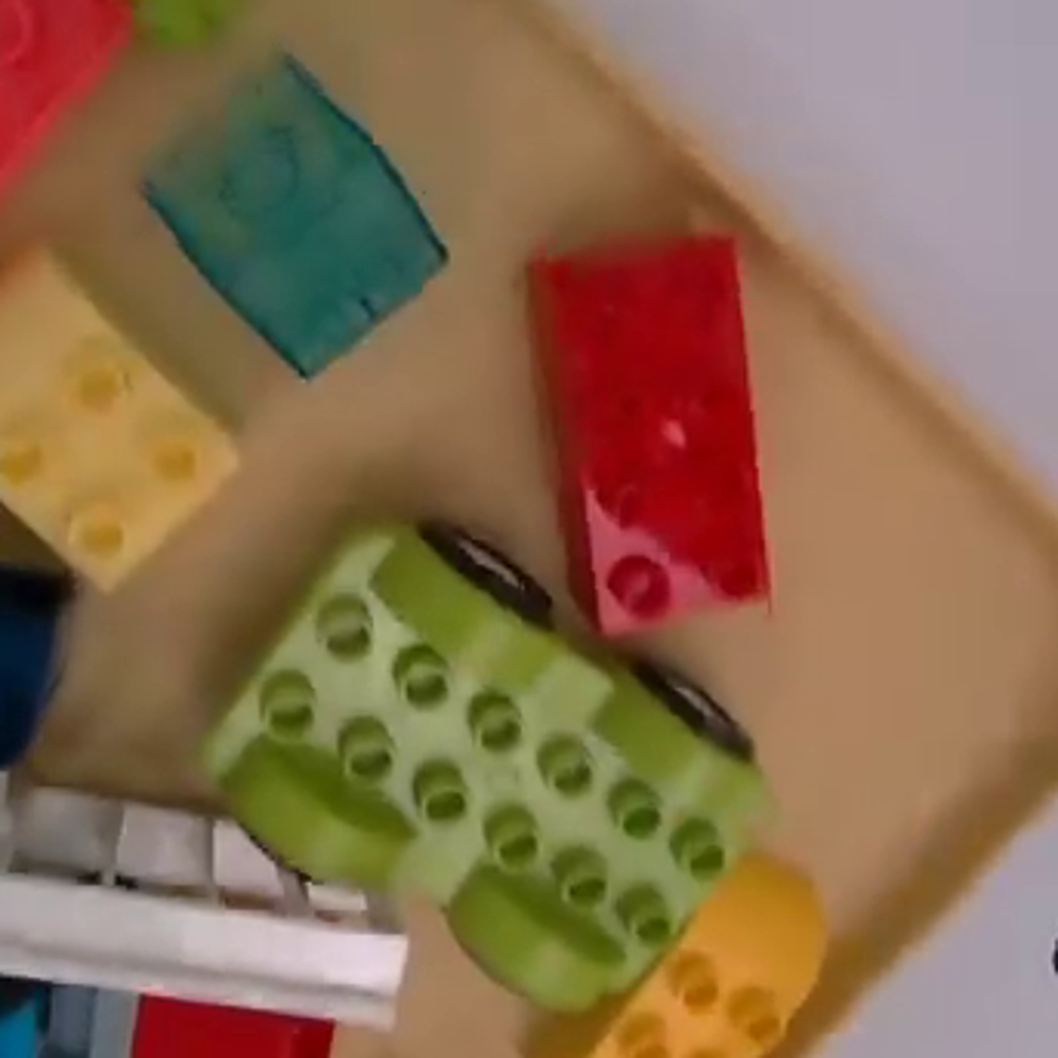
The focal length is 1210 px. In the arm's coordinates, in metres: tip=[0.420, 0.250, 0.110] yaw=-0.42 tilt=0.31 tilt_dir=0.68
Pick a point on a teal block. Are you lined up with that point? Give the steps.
Teal block: at (294, 214)
Spot straight below the gripper: (356, 593)
Gap right in the picture ≈ -0.009 m
Gap up in the picture ≈ 0.061 m
Picture right, in the arm's axes = (cos(yaw), sin(yaw)) = (cos(-0.42), sin(-0.42)) = (0.913, -0.408)
Picture up, in the arm's axes = (-sin(yaw), cos(yaw)) = (0.408, 0.913)
Move = gap right × picture right + gap up × picture up = -0.009 × (0.913, -0.408) + 0.061 × (0.408, 0.913) = (0.017, 0.059) m
Target = tip + move = (0.420, 0.250) + (0.017, 0.059) = (0.437, 0.309) m
Distance to move = √(0.017² + 0.059²) = 0.061 m
Lined up (within 0.02 m)? 0.061 ≥ 0.02, so no
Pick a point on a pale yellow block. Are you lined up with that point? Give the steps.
Pale yellow block: at (75, 417)
Spot straight below the gripper: (356, 593)
Gap right in the picture ≈ -0.043 m
Gap up in the picture ≈ 0.030 m
Picture right, in the arm's axes = (cos(yaw), sin(yaw)) = (cos(-0.42), sin(-0.42)) = (0.913, -0.408)
Picture up, in the arm's axes = (-sin(yaw), cos(yaw)) = (0.408, 0.913)
Move = gap right × picture right + gap up × picture up = -0.043 × (0.913, -0.408) + 0.030 × (0.408, 0.913) = (-0.027, 0.045) m
Target = tip + move = (0.420, 0.250) + (-0.027, 0.045) = (0.393, 0.295) m
Distance to move = √((-0.027)² + 0.045²) = 0.052 m
Lined up (within 0.02 m)? 0.052 ≥ 0.02, so no
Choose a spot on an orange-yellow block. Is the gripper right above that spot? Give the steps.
Orange-yellow block: at (698, 1000)
Spot straight below the gripper: (356, 593)
Gap right in the picture ≈ 0.066 m
Gap up in the picture ≈ -0.087 m
Picture right, in the arm's axes = (cos(yaw), sin(yaw)) = (cos(-0.42), sin(-0.42)) = (0.913, -0.408)
Picture up, in the arm's axes = (-sin(yaw), cos(yaw)) = (0.408, 0.913)
Move = gap right × picture right + gap up × picture up = 0.066 × (0.913, -0.408) + (-0.087) × (0.408, 0.913) = (0.025, -0.106) m
Target = tip + move = (0.420, 0.250) + (0.025, -0.106) = (0.445, 0.144) m
Distance to move = √(0.025² + (-0.106)²) = 0.109 m
Lined up (within 0.02 m)? 0.109 ≥ 0.02, so no
